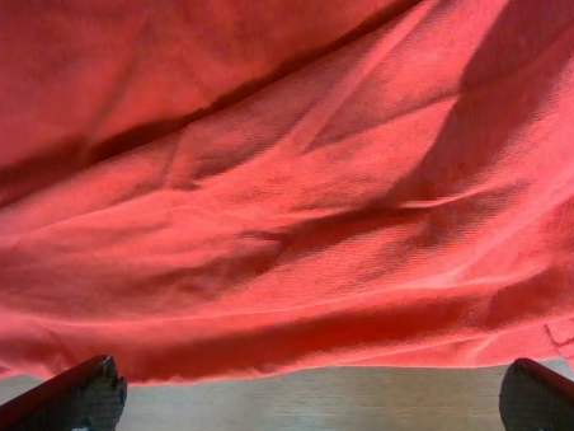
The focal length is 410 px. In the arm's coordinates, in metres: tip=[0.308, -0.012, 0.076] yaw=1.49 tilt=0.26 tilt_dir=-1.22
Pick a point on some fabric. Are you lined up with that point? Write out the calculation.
Fabric: at (240, 191)
Where the gripper would land: (363, 207)
Error right in the image ≈ -0.049 m
Error up in the image ≈ 0.004 m
Image right, in the arm's axes = (cos(yaw), sin(yaw)) = (cos(1.49), sin(1.49)) = (0.081, 0.997)
Image up, in the arm's axes = (-sin(yaw), cos(yaw)) = (-0.997, 0.081)
Move = error right × image right + error up × image up = -0.049 × (0.081, 0.997) + 0.004 × (-0.997, 0.081) = (-0.008, -0.049) m
Goal = tip + move = (0.308, -0.012) + (-0.008, -0.049) = (0.300, -0.061) m
Distance to move = √((-0.008)² + (-0.049)²) = 0.050 m
Lined up (within 0.02 m)? 0.050 ≥ 0.02, so no
